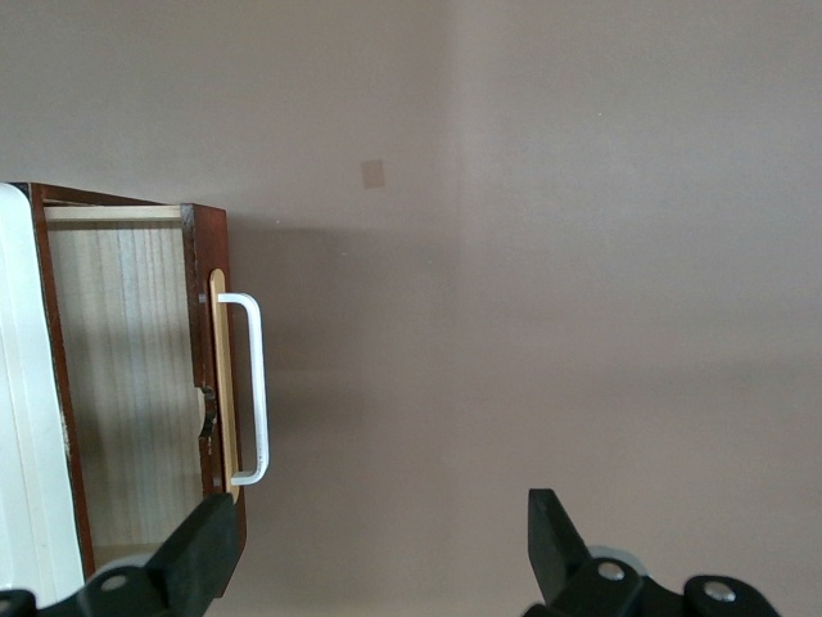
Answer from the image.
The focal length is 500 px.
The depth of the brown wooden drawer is 43 cm.
